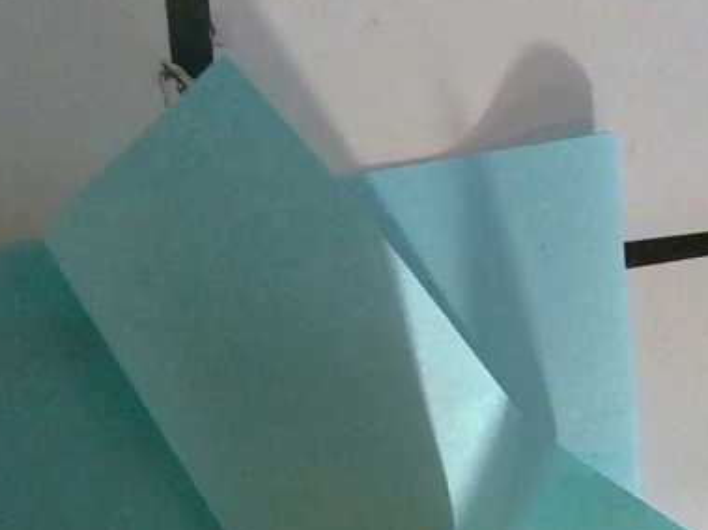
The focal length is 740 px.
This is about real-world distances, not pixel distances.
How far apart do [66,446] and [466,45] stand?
0.196 ft

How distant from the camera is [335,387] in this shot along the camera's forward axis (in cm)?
7.7

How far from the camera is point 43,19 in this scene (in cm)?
6.5

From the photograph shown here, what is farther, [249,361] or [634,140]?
[634,140]

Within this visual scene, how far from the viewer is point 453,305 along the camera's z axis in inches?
3.46

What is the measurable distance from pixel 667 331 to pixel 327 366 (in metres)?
0.062

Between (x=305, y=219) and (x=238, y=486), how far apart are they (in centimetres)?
2.7

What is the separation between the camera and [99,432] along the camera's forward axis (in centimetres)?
6.8

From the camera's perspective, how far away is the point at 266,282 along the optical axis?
0.073 metres

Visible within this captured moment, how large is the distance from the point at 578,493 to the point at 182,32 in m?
0.076

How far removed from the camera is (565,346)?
0.325 ft

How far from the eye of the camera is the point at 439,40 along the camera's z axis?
0.278ft

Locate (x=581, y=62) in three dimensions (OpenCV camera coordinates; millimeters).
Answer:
(30, -27, 97)

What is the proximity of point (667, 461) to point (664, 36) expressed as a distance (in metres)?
0.066

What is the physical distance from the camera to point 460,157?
0.287 feet

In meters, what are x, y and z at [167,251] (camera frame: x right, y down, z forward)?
(-0.016, -0.001, 0.068)

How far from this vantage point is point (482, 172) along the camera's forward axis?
0.293 ft

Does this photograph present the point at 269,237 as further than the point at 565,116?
No

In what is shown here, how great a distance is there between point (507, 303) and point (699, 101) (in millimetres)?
49

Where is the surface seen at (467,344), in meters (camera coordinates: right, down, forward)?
(0.014, 0.010, 0.089)
